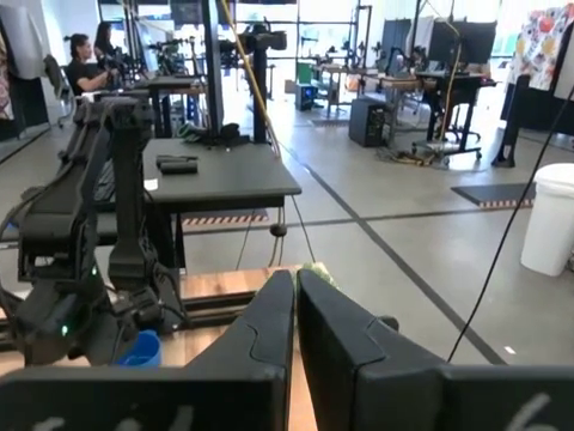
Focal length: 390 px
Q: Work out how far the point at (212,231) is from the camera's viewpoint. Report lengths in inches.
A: 113 in
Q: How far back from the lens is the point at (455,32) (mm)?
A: 4324 mm
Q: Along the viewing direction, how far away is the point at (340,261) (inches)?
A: 104 in
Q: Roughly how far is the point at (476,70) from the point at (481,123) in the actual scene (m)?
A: 0.98 m
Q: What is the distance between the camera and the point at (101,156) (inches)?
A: 19 in
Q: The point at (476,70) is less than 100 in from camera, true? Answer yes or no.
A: no
